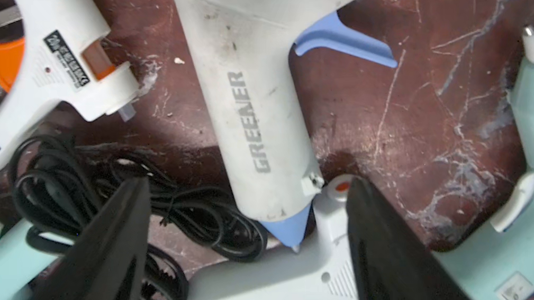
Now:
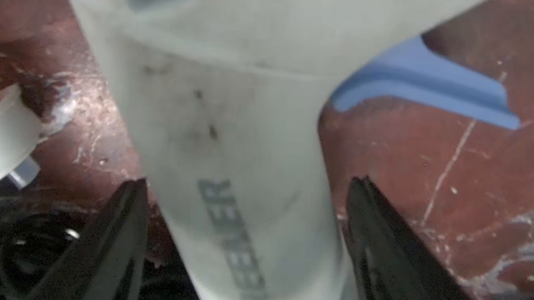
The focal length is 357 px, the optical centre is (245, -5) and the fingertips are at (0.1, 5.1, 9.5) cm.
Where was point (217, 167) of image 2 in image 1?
[236, 65]
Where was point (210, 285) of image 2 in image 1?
[234, 141]
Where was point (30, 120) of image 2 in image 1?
[134, 81]
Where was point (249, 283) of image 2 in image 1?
[252, 137]
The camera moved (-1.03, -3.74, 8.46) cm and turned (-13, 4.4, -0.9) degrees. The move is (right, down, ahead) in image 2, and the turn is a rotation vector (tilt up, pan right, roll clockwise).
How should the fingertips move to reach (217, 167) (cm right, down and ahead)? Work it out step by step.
Same point in image 1: (236, 65)
Lens distortion: small
Corrected for the turn = (236, 65) rotated by (13, -4.4, 0.9) degrees = (208, -17)
Parallax in y = -17 - 167 = -184 px
Pixels from centre = -17 - (-5) = -12 px
Depth = (focal length · move down - pixels from centre · move ahead) / parallax = (357 · (-3.74) - (-12) · 8.46) / (-184) = (-1335.18 - (-101.52)) / (-184) = -1233.66 / (-184) = 6.7 cm
Right of the camera ≈ -0.5 cm
Down from the camera ≈ 3.0 cm
Offset = (right, down, depth) - fingertips = (-0.5, 3.0, 6.7) - (0.1, 5.1, 9.5) = (-0.6, -2.1, -2.8) cm
Between the fingers? no
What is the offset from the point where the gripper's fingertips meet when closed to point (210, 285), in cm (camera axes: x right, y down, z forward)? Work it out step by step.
Same point in image 1: (234, 141)
Lens distortion: small
Corrected for the turn = (234, 141) rotated by (13, -4.4, 0.9) degrees = (206, 53)
Parallax in y = 53 - 285 = -232 px
Pixels from centre = 53 - (-5) = 58 px
Depth = (focal length · move down - pixels from centre · move ahead) / parallax = (357 · (-3.74) - 58 · 8.46) / (-232) = (-1335.18 - 490.68) / (-232) = -1825.86 / (-232) = 7.9 cm
Right of the camera ≈ -0.8 cm
Down from the camera ≈ 6.0 cm
Offset = (right, down, depth) - fingertips = (-0.8, 6.0, 7.9) - (0.1, 5.1, 9.5) = (-0.9, 0.9, -1.6) cm
Between the fingers? yes
